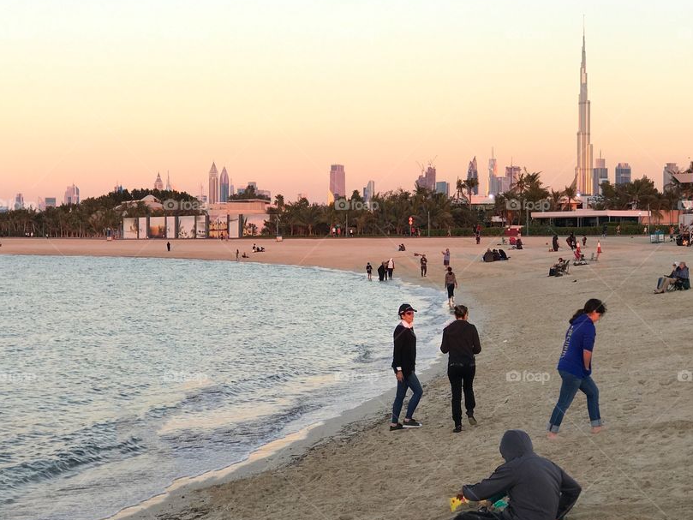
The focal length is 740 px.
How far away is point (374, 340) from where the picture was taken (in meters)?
25.4

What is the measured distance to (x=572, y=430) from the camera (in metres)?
10.2

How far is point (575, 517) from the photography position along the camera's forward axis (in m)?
6.60

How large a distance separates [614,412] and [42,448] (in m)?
9.57

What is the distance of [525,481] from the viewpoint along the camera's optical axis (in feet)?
19.4

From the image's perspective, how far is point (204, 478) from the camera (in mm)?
10593

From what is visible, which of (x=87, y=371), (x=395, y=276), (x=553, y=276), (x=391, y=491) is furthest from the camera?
(x=395, y=276)

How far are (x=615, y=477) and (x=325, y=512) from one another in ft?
10.4

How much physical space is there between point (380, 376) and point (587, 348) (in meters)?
9.47

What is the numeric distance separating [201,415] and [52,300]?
3776 centimetres

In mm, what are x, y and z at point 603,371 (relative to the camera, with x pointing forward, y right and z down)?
(14308, 4965, 2153)

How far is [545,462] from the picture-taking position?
6027 millimetres

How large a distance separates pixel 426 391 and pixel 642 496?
802cm

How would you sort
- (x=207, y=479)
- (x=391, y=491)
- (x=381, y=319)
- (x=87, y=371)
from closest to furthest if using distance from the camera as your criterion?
(x=391, y=491) → (x=207, y=479) → (x=87, y=371) → (x=381, y=319)

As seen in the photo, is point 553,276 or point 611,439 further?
point 553,276

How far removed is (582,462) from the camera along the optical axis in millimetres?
8664

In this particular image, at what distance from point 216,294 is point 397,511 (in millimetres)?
42790

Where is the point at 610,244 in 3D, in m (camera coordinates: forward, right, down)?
(68.90, 24.56, -1.43)

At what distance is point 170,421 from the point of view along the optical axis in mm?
14581

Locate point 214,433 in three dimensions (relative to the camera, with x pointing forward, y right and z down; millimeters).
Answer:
(13402, -2399, 3147)

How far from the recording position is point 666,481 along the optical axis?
7.57 metres

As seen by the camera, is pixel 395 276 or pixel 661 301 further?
pixel 395 276

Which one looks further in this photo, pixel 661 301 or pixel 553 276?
pixel 553 276
